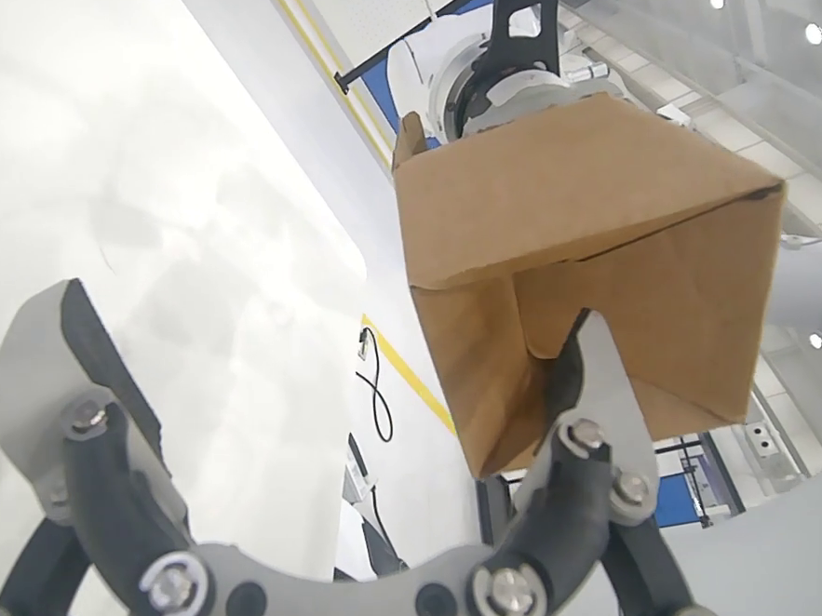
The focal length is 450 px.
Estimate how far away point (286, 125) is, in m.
2.045
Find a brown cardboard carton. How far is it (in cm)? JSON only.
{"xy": [594, 203], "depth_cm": 10.0}
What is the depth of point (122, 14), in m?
0.397
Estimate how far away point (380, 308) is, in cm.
215.6
